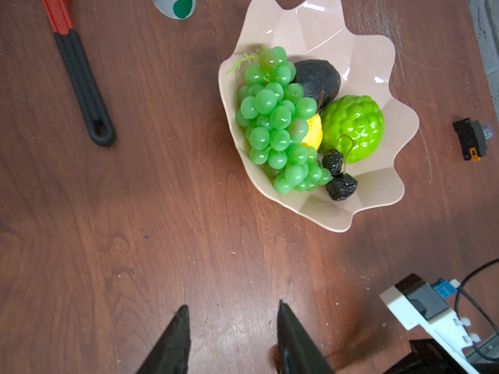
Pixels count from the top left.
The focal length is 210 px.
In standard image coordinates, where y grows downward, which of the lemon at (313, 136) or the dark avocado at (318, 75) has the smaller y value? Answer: The dark avocado
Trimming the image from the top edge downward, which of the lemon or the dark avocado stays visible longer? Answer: The lemon
